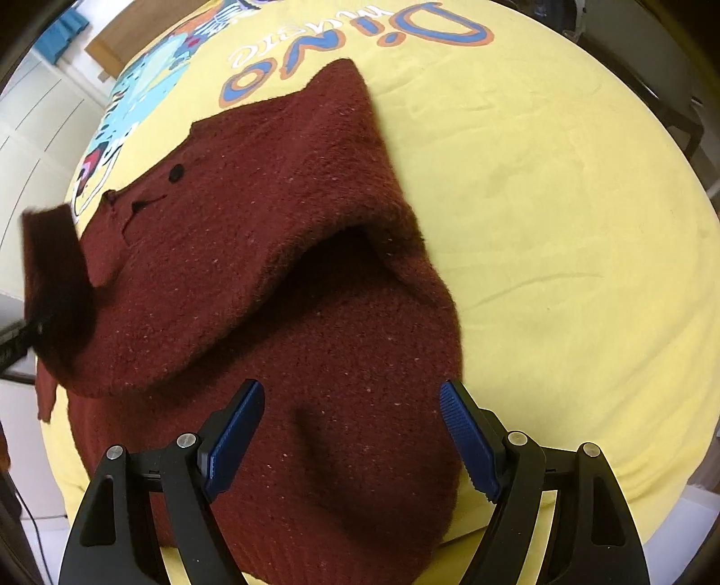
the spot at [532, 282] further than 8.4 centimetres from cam Yes.
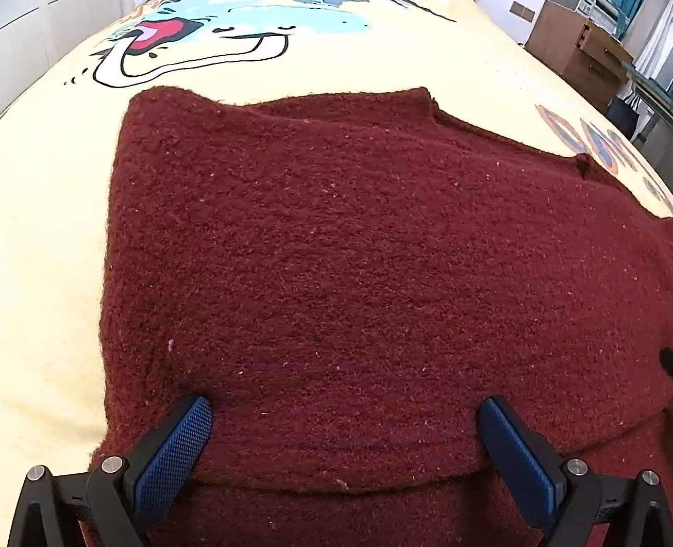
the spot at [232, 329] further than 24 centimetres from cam No.
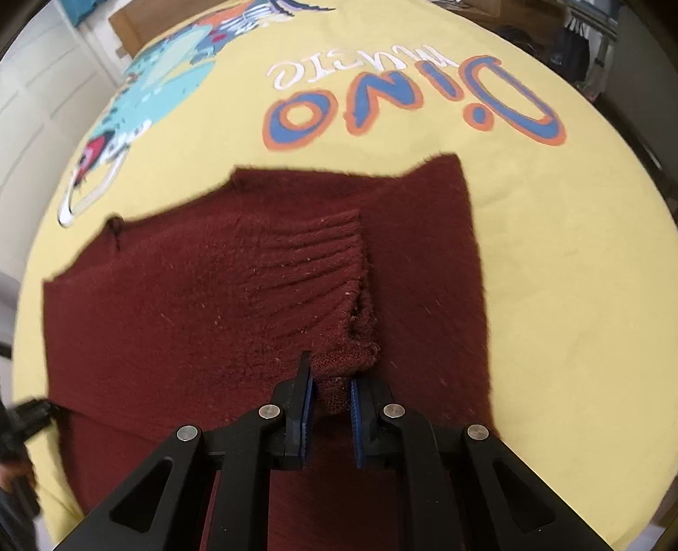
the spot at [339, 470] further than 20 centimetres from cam No.
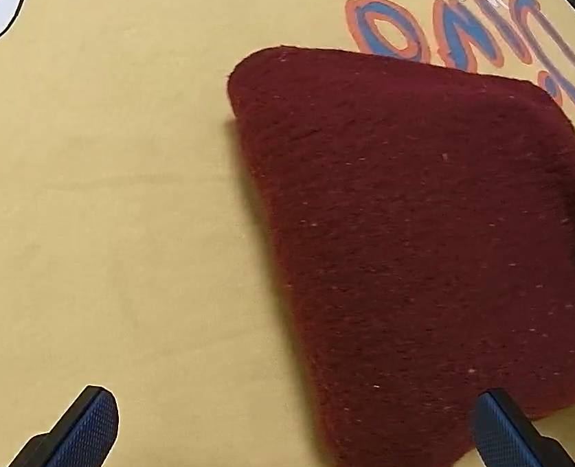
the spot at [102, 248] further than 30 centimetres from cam No.
